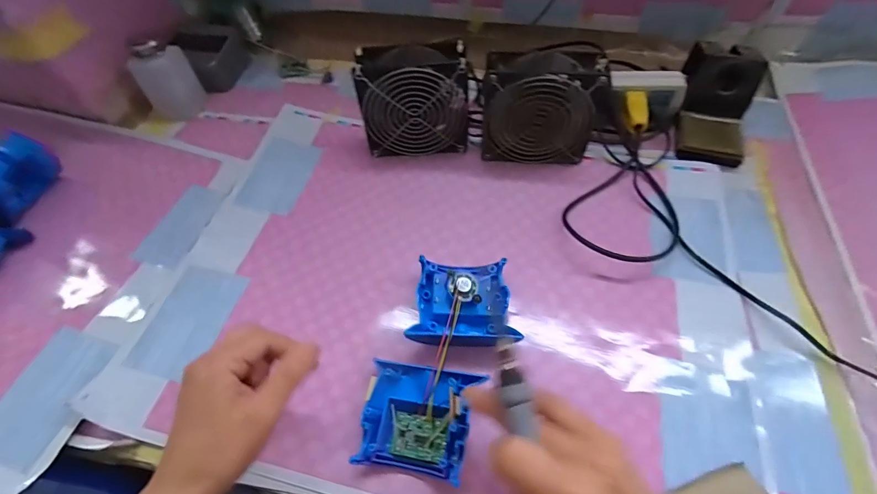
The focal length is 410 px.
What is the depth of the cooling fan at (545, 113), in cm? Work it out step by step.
Opposite edges: (483, 109), (608, 109)
Physical size ≈ 13.9 cm
Size in pixels = 608 − 483 = 125 px
Depth = focal length × physical size ÷ size in pixels = 410 × 13.9 ÷ 125 = 45.6 cm
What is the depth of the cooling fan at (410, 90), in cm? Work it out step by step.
Opposite edges: (410, 43), (410, 156)
Physical size ≈ 12.9 cm
Size in pixels = 156 − 43 = 113 px
Depth = focal length × physical size ÷ size in pixels = 410 × 12.9 ÷ 113 = 46.8 cm
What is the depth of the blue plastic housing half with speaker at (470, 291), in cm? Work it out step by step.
Opposite edges: (417, 300), (509, 300)
Physical size ≈ 8.4 cm
Size in pixels = 509 − 417 = 92 px
Depth = focal length × physical size ÷ size in pixels = 410 × 8.4 ÷ 92 = 37.4 cm
